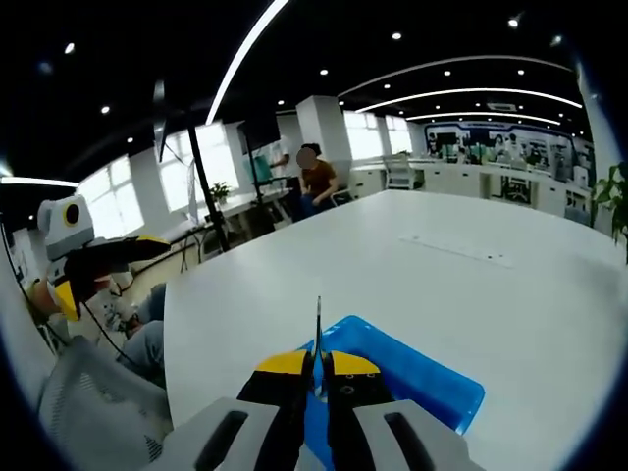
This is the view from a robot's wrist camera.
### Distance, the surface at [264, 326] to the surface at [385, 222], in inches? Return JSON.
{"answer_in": 19.2}

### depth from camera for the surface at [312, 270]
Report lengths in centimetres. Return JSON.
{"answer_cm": 43.9}

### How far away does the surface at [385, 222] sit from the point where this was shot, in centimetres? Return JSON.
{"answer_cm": 62.9}

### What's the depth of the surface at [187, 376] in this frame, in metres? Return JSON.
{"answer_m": 0.215}

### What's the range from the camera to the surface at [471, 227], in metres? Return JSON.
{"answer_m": 0.467}

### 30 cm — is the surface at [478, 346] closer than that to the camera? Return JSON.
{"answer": true}

